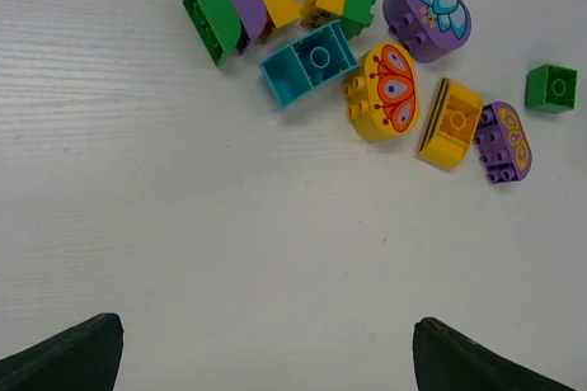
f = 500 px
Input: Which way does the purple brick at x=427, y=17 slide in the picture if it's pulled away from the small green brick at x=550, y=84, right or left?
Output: left
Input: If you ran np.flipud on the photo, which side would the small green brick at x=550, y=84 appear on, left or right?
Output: right
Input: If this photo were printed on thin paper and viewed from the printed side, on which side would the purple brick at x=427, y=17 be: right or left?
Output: right
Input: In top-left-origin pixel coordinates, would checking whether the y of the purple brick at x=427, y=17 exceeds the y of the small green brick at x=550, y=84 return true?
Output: no
